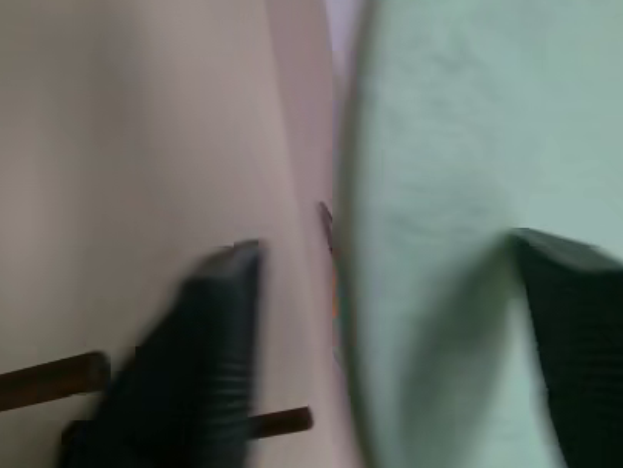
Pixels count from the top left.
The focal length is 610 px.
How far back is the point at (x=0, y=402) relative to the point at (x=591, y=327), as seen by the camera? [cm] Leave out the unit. 4.8
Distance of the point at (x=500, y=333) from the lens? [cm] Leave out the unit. 9.9
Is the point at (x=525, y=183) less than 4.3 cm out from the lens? Nope.
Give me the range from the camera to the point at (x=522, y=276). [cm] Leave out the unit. 9.1
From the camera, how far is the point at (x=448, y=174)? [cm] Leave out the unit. 9.4
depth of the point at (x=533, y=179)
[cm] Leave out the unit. 10.6
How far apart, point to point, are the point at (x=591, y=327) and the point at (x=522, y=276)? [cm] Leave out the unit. 1.7
